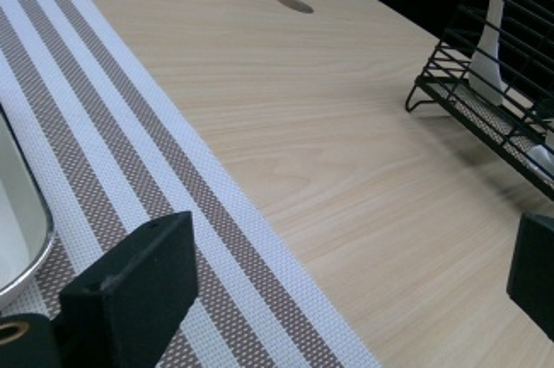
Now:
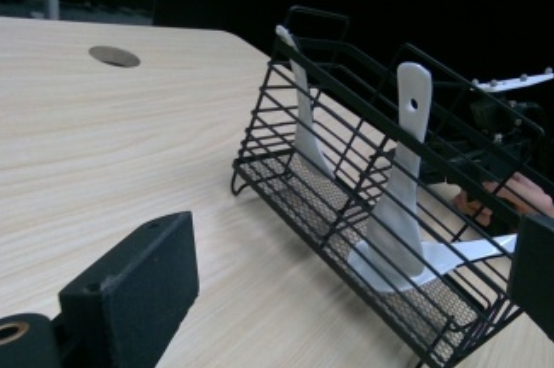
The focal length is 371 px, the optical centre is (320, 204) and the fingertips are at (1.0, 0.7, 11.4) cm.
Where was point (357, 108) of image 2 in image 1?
out of view
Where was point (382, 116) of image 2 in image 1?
out of view
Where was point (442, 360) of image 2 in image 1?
out of view
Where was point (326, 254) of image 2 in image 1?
[505, 151]
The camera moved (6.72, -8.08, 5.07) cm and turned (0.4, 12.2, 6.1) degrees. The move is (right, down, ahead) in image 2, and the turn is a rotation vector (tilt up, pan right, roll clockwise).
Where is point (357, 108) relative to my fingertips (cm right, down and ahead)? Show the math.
Same point in image 1: out of view, so can't triangulate
Depth ~ 19.8 cm
Right of the camera = (x - centre x) * depth / focal length = (357 - 320) * 19.8 / 371 = 2.0 cm
Down from the camera = (y - centre y) * depth / focal length = (108 - 204) * 19.8 / 371 = -5.1 cm
Offset = (right, down, depth) - fingertips = (2.0, -5.1, 19.8) - (1.0, 0.7, 11.4) = (1.0, -5.8, 8.4) cm
Is that point where the fingertips would close? no
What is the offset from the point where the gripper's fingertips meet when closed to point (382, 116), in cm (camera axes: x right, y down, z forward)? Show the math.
Same point in image 1: out of view, so can't triangulate
Depth ~ 18.9 cm
Right of the camera = (x - centre x) * depth / focal length = (382 - 320) * 18.9 / 371 = 3.2 cm
Down from the camera = (y - centre y) * depth / focal length = (116 - 204) * 18.9 / 371 = -4.5 cm
Offset = (right, down, depth) - fingertips = (3.2, -4.5, 18.9) - (1.0, 0.7, 11.4) = (2.2, -5.2, 7.5) cm
Is that point where the fingertips would close? no
